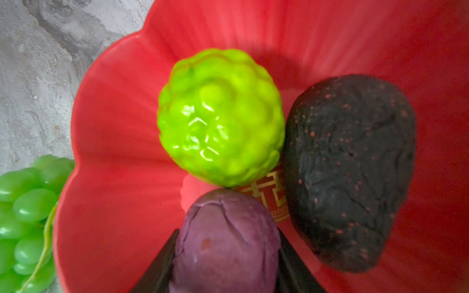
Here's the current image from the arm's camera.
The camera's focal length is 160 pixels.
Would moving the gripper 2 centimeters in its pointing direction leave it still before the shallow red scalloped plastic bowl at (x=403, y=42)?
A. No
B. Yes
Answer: B
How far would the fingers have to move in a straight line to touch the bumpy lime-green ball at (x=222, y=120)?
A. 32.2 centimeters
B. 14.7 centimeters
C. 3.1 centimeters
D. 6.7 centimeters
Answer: D
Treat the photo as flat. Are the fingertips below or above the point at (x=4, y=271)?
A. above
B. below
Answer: A
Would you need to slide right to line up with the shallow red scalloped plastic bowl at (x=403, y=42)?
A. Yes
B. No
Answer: A
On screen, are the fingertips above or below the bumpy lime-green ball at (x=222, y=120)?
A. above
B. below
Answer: B
